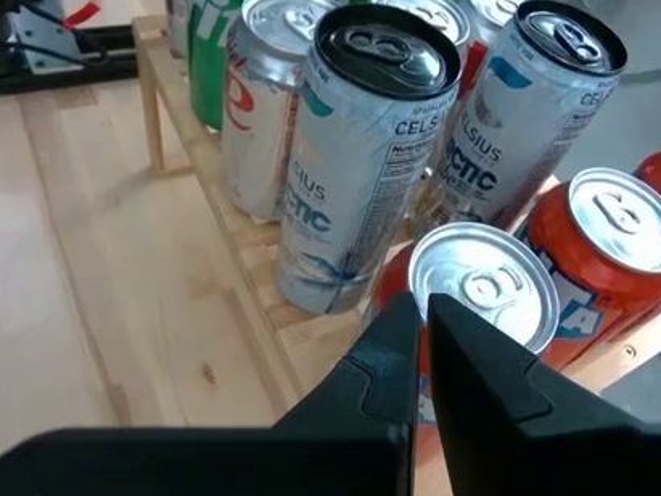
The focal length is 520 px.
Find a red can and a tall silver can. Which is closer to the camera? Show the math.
Red can: at (602, 232), depth ≈ 20.8 cm
Tall silver can: at (283, 10), depth ≈ 24.4 cm
Compare the depths: 20.8 < 24.4
Closer: red can
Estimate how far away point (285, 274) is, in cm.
27.4
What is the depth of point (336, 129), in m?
0.18
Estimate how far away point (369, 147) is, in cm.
18.6
